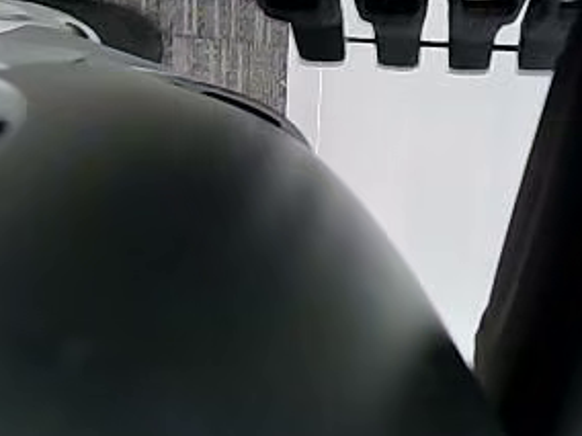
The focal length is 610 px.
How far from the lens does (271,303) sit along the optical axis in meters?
0.07

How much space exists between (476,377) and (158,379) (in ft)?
0.10

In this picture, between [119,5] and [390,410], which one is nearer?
[390,410]

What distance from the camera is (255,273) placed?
68 millimetres

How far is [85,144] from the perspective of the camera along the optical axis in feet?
0.26

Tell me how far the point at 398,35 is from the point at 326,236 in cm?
6.8

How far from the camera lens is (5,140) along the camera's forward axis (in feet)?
0.29

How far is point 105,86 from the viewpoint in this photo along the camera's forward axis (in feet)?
0.36

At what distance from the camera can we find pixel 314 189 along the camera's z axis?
0.366 ft

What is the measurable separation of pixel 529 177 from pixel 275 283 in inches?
1.15

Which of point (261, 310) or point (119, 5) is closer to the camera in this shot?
point (261, 310)

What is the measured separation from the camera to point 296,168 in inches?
3.81

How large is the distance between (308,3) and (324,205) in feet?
0.14

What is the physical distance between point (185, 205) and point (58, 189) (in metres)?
0.01

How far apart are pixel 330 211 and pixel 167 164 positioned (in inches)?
2.07

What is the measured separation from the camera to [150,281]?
0.07m

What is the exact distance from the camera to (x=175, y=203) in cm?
7.3

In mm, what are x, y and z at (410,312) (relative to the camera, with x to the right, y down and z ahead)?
(14, 11, 72)

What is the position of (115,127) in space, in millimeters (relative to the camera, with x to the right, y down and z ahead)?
(-21, -11, 83)

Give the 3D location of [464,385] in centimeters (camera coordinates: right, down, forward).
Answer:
(1.8, 1.8, 6.4)

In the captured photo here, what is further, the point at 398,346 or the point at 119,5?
the point at 119,5
